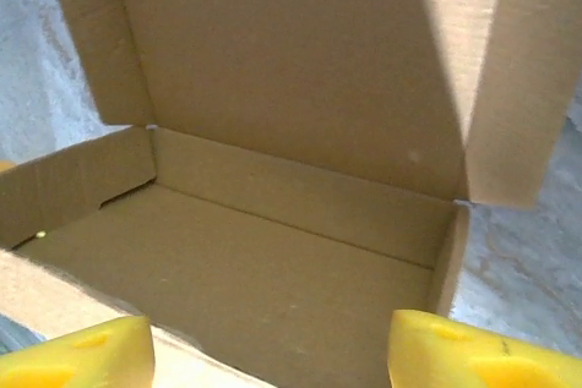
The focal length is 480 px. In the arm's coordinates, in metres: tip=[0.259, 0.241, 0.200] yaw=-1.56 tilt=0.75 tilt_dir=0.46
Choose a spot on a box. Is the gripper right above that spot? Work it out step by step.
Box: at (336, 50)
Going straight down, the gripper lands at: (388, 290)
Gap right in the image ≈ -0.010 m
Gap up in the image ≈ 0.108 m
Image right, in the arm's axes = (cos(yaw), sin(yaw)) = (cos(-1.56), sin(-1.56)) = (0.011, -1.000)
Image up, in the arm's axes = (-sin(yaw), cos(yaw)) = (1.000, 0.011)
Move = gap right × image right + gap up × image up = -0.010 × (0.011, -1.000) + 0.108 × (1.000, 0.011) = (0.108, 0.011) m
Target = tip + move = (0.259, 0.241) + (0.108, 0.011) = (0.367, 0.252) m
Length of the move = √(0.108² + 0.011²) = 0.109 m
Lined up (within 0.02 m)? 0.109 ≥ 0.02, so no
